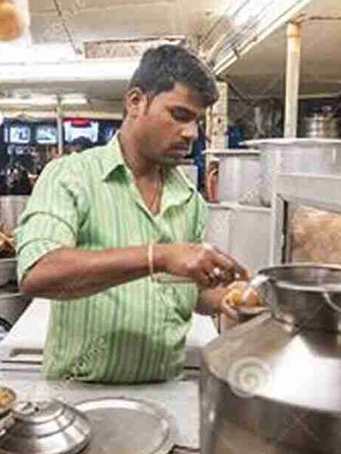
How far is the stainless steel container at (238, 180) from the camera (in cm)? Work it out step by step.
Opposite edges: (235, 148), (235, 203)
Real span ≈ 24.6 cm
Span in pixels = 203 - 148 = 55 px
Focal length ≈ 590 px
Depth = focal length × real span / span in pixels = 590 × 24.6 / 55 = 263.9 cm
